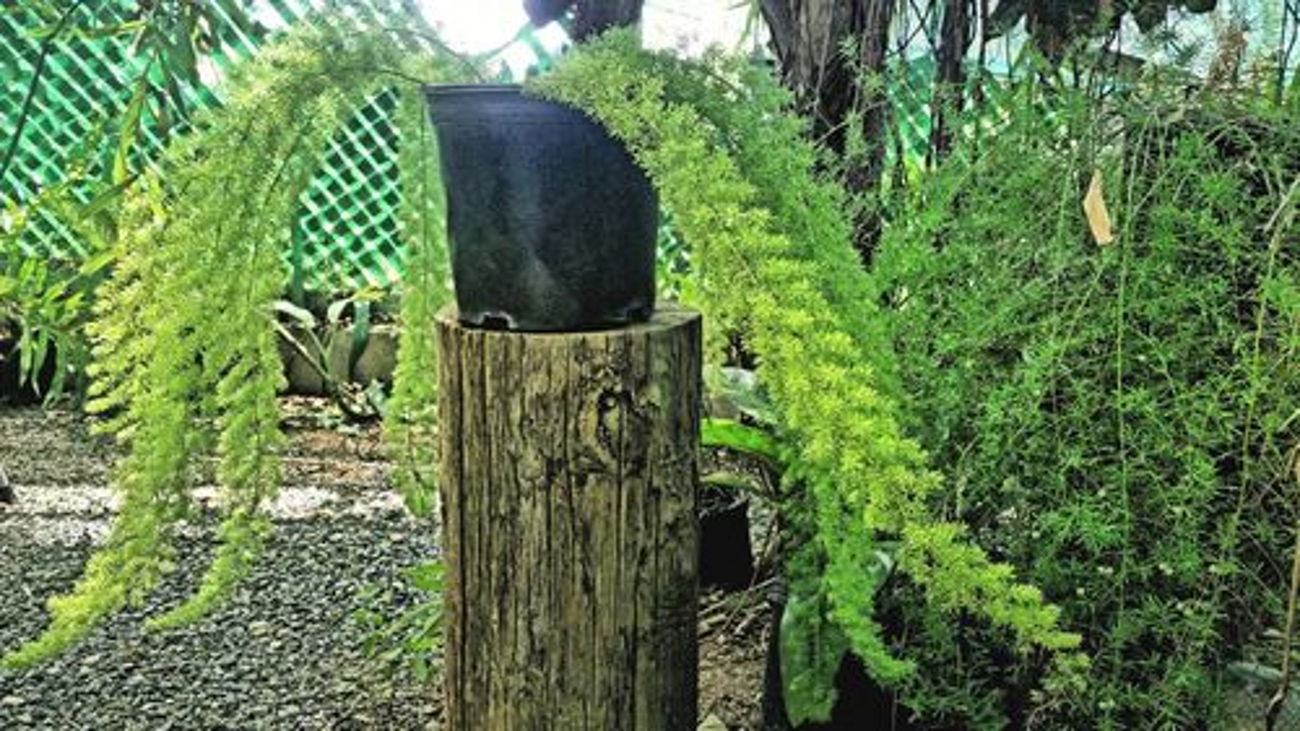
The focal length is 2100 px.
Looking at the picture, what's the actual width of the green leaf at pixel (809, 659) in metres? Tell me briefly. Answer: In reality, the green leaf at pixel (809, 659) is 0.08 m wide.
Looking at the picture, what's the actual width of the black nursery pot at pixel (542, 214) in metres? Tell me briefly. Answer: In reality, the black nursery pot at pixel (542, 214) is 0.21 m wide.
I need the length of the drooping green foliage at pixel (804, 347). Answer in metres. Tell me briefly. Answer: Physically, the drooping green foliage at pixel (804, 347) is about 0.74 m in length.
